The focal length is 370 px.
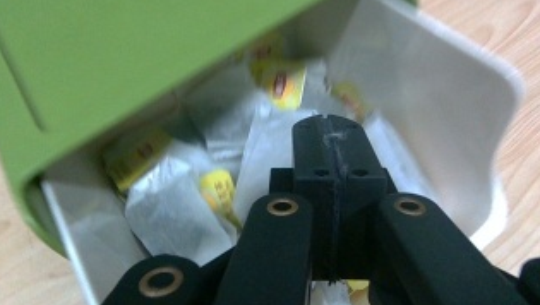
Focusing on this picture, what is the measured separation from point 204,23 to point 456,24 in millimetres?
239

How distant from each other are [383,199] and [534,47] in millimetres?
269

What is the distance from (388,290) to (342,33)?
130mm

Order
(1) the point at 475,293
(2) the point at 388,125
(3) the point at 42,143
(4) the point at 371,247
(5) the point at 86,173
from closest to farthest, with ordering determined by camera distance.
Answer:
(1) the point at 475,293 → (4) the point at 371,247 → (3) the point at 42,143 → (5) the point at 86,173 → (2) the point at 388,125

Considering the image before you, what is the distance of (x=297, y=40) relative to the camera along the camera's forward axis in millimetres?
209

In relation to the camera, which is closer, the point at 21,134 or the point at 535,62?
the point at 21,134

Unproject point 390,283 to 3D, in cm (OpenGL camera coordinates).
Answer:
(2.4, -2.6, -7.4)

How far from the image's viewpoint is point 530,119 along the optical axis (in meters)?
0.233

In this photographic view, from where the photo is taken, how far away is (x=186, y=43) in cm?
12.5

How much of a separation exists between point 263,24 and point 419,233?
3.31 inches

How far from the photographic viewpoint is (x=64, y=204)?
11.3 cm

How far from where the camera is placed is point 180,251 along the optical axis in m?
0.152

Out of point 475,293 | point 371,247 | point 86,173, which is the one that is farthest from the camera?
point 86,173

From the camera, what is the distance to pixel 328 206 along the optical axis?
8.1 cm

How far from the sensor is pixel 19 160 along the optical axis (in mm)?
106

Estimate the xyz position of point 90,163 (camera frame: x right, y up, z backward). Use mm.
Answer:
(-78, -5, -166)

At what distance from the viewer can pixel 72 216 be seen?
4.51 inches

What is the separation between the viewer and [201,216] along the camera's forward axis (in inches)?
6.15

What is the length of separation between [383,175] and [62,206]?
91 mm

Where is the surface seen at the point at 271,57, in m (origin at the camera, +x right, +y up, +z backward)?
(0.001, 0.054, -0.209)

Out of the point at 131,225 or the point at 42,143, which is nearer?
the point at 42,143

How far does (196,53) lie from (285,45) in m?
0.104

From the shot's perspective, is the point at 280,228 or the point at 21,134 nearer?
the point at 280,228
